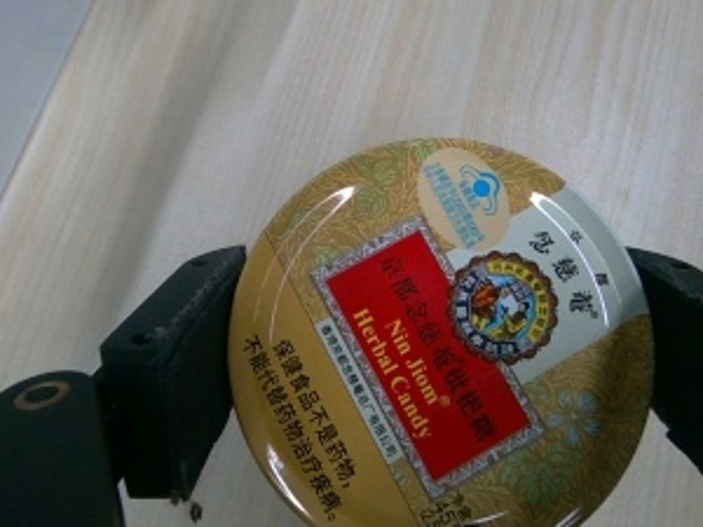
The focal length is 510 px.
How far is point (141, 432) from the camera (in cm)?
6.6
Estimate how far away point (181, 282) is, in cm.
8.2
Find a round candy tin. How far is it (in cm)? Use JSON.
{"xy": [439, 350], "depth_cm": 7.7}
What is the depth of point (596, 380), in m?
0.077
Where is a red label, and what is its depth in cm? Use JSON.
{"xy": [460, 413], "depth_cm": 7.6}
